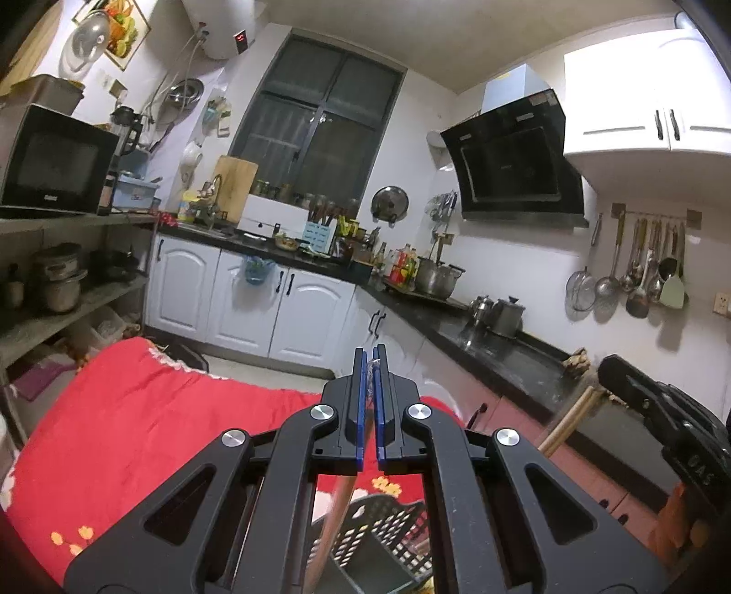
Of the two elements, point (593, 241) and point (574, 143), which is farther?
point (593, 241)

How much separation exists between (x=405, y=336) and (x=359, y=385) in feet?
3.230

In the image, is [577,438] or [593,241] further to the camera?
[593,241]

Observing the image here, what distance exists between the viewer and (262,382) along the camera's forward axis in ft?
4.907

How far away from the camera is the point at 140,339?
0.458 metres

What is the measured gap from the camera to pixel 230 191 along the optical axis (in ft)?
5.911

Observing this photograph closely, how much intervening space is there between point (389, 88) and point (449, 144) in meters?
1.157

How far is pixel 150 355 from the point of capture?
0.437 meters

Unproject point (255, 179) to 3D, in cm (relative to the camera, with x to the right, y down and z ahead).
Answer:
(-84.2, -85.8, 193.7)

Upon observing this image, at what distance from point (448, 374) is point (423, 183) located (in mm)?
1875

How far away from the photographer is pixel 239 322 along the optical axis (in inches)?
60.57

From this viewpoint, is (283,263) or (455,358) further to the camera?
(283,263)

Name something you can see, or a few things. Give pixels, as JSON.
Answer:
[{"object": "reddish-brown handle", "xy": [336, 516]}]

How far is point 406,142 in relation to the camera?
6.989 ft

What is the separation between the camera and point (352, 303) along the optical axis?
1.683 m

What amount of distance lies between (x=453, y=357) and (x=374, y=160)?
72.49 inches

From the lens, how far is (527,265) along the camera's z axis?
3.924ft

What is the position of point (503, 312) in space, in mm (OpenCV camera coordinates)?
(595, 92, 1109)
